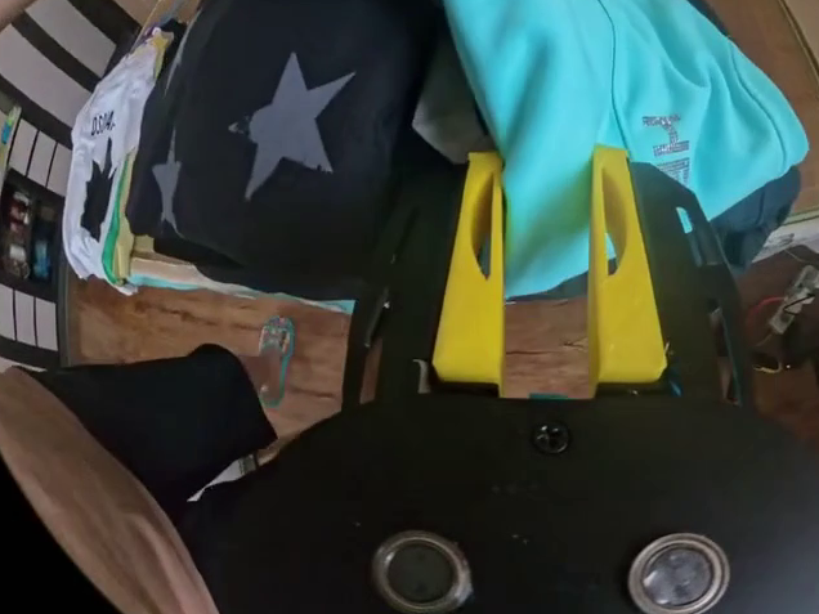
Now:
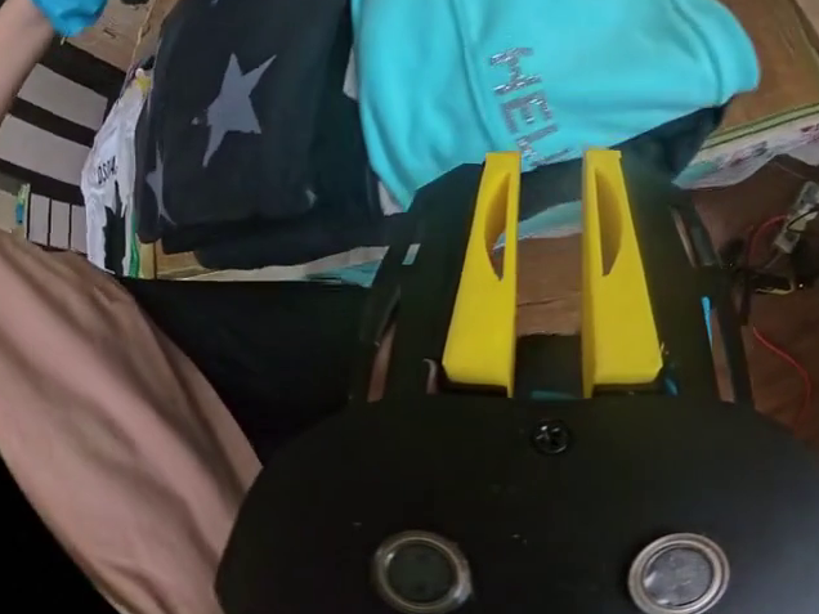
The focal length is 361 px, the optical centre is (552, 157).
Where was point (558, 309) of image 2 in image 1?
[548, 362]
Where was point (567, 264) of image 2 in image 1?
[558, 315]
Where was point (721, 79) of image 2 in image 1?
moved
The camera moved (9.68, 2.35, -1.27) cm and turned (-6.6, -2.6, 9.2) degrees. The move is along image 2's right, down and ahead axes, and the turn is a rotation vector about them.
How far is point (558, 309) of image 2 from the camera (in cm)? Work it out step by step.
Same point in image 1: (548, 362)
Lens distortion: too large to triangulate
Depth ≈ 105.9 cm
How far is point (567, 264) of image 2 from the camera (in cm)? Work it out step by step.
Same point in image 1: (558, 315)
Lens distortion: too large to triangulate
Depth ≈ 108.4 cm
